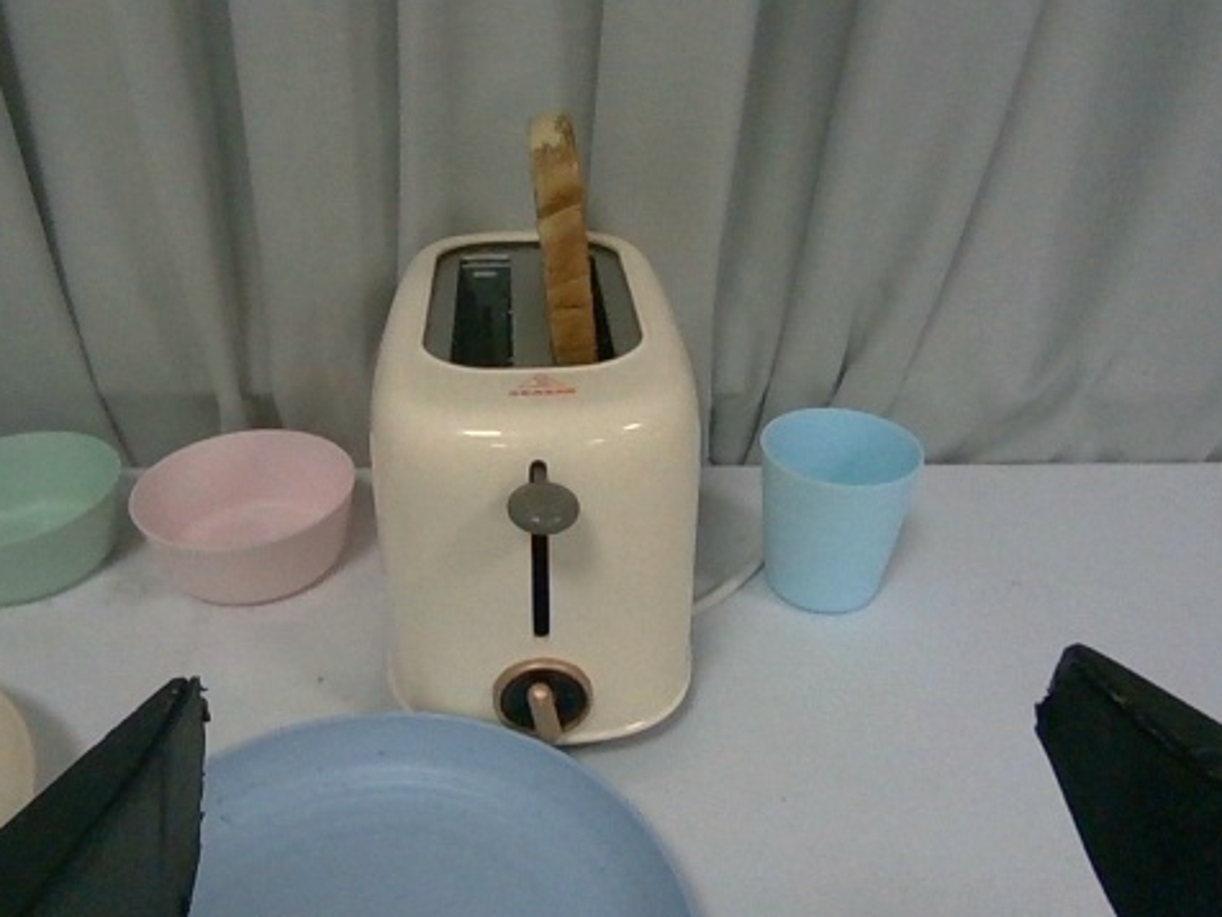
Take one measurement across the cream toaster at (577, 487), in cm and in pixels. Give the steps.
Actual size ≈ 12.0 cm
Endpoints: (377, 481), (697, 492)
Size in pixels = √((697 - 377)² + (492 - 481)²) = 320 px
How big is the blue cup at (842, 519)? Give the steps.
Actual size ≈ 10.2 cm
Endpoints: (842, 409), (842, 612)
Size in pixels = 612 - 409 = 203 px
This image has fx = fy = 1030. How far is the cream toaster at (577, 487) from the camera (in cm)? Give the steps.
Depth = focal length × actual size / size in pixels = 1030 × 12.0 / 320 = 38.6 cm
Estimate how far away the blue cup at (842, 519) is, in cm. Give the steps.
Depth = focal length × actual size / size in pixels = 1030 × 10.2 / 203 = 51.8 cm
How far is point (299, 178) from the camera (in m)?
0.51
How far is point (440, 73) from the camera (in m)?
0.48
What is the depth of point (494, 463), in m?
0.36
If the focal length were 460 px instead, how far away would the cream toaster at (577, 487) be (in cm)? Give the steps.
Depth = focal length × actual size / size in pixels = 460 × 12.0 / 320 = 17.2 cm
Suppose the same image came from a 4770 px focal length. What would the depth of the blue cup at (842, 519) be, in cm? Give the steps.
Depth = focal length × actual size / size in pixels = 4770 × 10.2 / 203 = 239.7 cm
